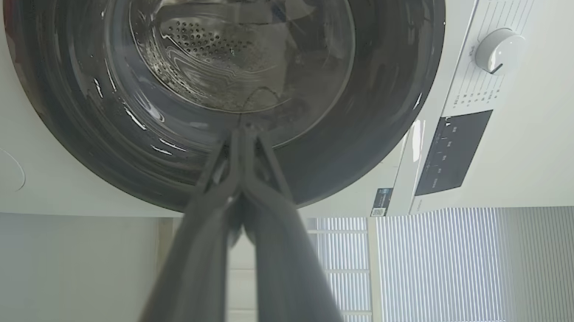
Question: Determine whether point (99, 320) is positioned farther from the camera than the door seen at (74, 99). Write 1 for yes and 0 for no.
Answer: 1

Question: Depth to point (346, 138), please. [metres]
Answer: 0.486 m

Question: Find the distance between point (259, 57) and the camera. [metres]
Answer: 0.476 m

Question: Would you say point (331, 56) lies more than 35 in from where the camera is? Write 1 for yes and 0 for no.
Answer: 0

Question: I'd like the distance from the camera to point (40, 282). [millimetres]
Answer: 846 mm

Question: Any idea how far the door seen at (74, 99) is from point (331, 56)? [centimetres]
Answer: 32.8 cm

